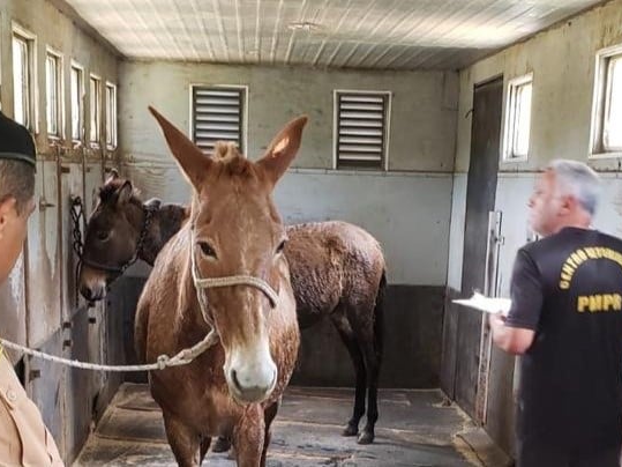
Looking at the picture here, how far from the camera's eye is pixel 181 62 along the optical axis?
16.8 feet

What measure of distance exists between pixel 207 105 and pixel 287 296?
2818 mm

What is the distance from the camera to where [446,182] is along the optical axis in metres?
5.28

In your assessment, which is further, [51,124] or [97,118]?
[97,118]

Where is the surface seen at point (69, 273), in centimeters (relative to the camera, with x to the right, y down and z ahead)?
(-141, 23, 362)

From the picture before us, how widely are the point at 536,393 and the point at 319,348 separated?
351 cm

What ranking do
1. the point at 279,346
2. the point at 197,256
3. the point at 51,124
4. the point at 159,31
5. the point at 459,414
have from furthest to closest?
the point at 459,414, the point at 159,31, the point at 51,124, the point at 279,346, the point at 197,256

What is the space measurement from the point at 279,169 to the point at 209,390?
799 mm

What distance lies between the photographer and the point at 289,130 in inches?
80.5

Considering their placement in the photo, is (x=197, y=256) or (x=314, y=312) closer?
(x=197, y=256)

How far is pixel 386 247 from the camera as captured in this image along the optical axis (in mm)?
5342

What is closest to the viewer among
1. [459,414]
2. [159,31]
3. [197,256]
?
[197,256]

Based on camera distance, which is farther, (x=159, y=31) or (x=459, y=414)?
(x=459, y=414)

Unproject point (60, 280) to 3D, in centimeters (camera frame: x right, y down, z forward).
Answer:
(-137, 26, 340)

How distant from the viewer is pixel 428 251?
17.5 ft

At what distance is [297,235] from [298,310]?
22.2 inches

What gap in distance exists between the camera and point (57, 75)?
3423mm

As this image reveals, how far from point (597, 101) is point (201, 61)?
128 inches

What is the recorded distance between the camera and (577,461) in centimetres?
187

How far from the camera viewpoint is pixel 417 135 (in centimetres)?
525

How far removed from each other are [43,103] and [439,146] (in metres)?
3.27

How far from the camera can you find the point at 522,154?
3.93 metres

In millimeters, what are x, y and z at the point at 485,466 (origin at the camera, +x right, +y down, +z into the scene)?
(1087, 1450, 3789)
